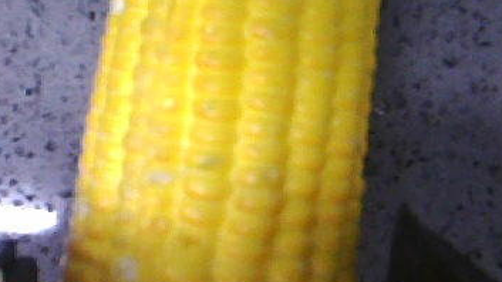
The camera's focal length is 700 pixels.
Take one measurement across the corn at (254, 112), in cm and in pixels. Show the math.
True size ≈ 4.7 cm
Opposite edges: (92, 97), (365, 123)
Size in pixels = √((365 − 92)² + (123 − 97)²) = 274 px
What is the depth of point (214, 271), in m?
0.107
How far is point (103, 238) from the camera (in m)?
0.113
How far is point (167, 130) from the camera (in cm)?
10.9
